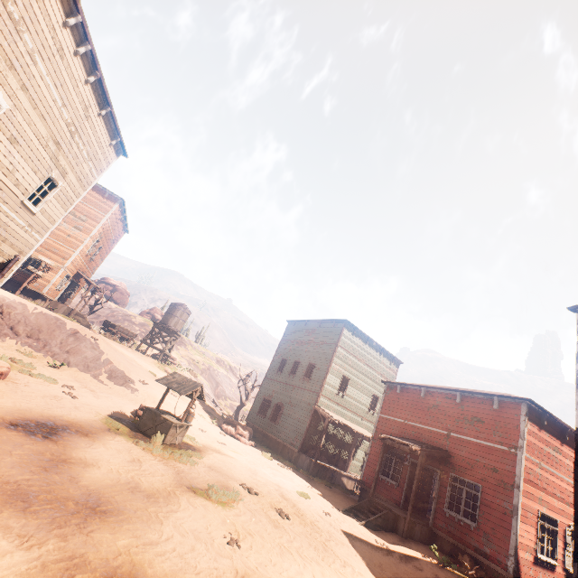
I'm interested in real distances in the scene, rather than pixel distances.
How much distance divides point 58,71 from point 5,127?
2666 mm

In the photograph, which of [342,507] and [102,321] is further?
[102,321]

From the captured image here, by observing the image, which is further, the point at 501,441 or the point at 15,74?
the point at 501,441

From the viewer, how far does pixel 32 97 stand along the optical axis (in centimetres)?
955

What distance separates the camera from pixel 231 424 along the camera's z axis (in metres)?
21.1

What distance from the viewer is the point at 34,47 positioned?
8875mm

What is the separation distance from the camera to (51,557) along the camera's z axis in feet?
11.3

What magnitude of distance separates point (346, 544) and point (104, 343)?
60.5 feet

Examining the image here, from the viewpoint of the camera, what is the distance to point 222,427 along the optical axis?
20641 millimetres

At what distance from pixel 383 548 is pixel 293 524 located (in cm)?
401

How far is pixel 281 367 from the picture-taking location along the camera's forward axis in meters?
27.0

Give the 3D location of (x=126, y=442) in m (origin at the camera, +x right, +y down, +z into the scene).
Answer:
(-5.03, 4.77, 8.96)

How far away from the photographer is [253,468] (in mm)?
13031

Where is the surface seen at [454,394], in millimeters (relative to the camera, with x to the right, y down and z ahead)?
(8597, 5458, 14992)

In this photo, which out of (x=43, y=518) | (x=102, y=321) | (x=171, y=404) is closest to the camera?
(x=43, y=518)

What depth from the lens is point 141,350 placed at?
35438mm

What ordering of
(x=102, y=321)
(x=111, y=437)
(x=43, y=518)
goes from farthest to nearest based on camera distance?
(x=102, y=321) → (x=111, y=437) → (x=43, y=518)

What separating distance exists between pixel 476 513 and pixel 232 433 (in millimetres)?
14378

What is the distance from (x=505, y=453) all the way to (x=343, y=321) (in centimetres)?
1322

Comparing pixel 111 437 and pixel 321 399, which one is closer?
pixel 111 437

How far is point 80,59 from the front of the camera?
10516mm

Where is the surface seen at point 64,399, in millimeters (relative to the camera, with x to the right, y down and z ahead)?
(-8148, 4017, 10492)

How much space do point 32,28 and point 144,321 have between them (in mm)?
42742
